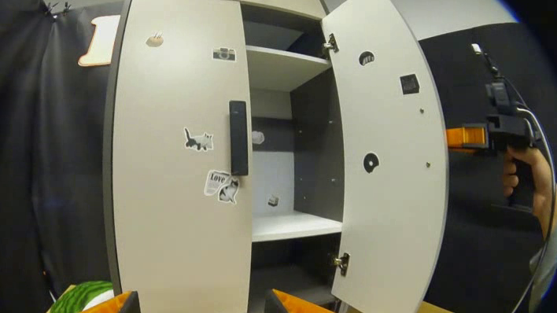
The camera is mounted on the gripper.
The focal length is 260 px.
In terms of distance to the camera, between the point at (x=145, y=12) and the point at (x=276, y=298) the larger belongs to the point at (x=145, y=12).
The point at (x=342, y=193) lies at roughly 587 mm from the camera.
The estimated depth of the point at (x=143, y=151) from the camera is 378 mm.
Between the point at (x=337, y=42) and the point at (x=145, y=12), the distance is 440 mm.
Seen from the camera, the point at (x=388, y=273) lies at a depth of 411 mm.
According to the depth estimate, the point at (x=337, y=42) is 557 mm from the camera.
